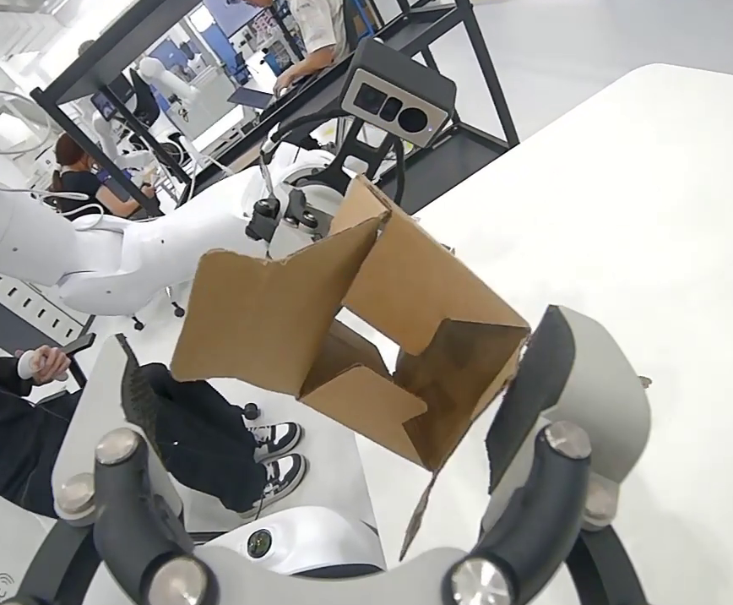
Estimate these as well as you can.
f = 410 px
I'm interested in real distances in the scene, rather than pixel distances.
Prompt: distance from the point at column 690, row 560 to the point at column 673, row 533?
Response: 1.6 centimetres

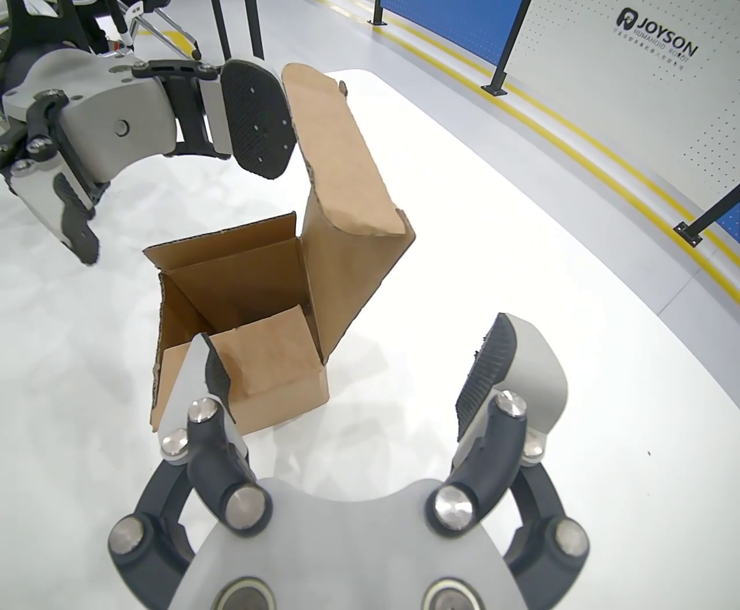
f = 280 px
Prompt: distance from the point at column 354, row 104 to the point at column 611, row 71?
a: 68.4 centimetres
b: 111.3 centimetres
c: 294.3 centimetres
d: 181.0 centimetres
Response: d

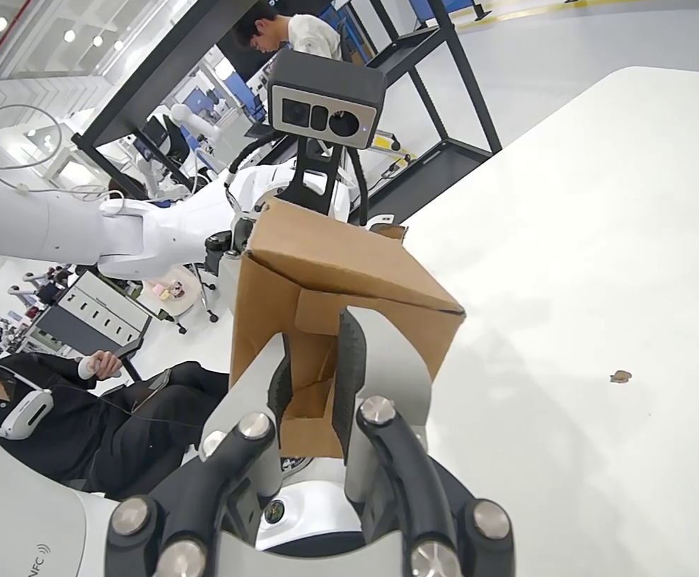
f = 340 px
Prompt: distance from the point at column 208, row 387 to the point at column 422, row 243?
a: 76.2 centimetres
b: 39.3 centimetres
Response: a

